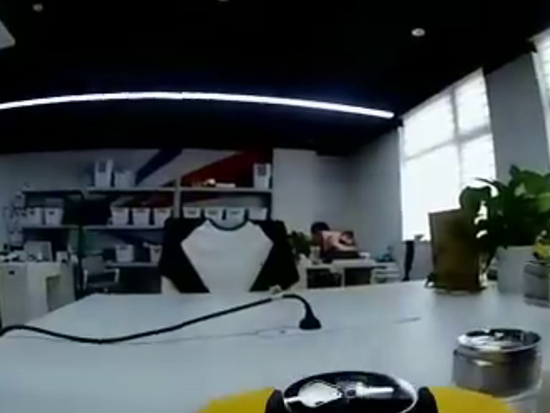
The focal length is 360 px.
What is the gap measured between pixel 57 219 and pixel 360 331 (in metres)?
5.256

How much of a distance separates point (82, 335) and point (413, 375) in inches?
19.41

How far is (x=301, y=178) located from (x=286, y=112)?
3.668 ft

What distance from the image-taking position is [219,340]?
1.640 feet

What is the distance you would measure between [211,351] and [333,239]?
3.170 metres

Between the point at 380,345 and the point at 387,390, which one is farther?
the point at 380,345

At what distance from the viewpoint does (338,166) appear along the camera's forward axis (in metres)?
5.834

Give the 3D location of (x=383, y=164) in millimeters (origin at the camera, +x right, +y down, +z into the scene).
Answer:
(1544, -618, 4901)

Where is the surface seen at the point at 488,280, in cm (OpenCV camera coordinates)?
(71.1, 24.3, 101.1)

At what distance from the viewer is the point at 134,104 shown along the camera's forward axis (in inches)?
178.13

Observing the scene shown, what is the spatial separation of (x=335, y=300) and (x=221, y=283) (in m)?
0.416

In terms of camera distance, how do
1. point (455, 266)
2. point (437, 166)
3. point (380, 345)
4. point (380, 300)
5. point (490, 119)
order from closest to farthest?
point (380, 345), point (380, 300), point (455, 266), point (490, 119), point (437, 166)

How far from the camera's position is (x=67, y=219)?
3.464 m

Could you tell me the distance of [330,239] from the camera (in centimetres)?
353.2

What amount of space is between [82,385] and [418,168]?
4408 mm

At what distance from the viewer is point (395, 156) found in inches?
182.06

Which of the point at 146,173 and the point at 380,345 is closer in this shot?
the point at 380,345

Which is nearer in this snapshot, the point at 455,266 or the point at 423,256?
the point at 455,266

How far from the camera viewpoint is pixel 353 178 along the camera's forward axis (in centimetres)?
573.4

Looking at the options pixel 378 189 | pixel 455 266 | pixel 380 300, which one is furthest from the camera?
pixel 378 189

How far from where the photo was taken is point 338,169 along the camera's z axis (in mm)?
5829

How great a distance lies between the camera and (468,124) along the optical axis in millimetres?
3242

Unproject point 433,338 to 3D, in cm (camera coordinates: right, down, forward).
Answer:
(22.0, 18.8, 43.9)
